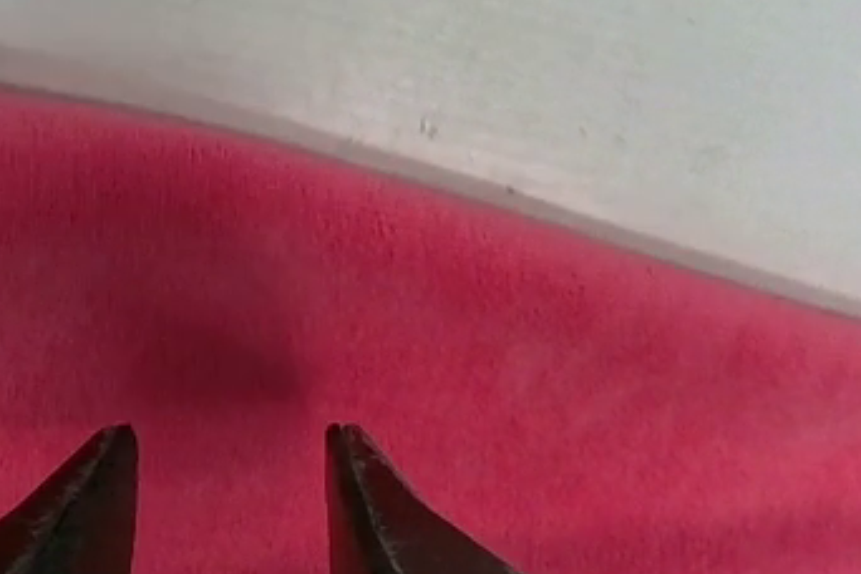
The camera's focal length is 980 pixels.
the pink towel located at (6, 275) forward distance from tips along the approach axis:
2cm
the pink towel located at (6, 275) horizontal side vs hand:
Left
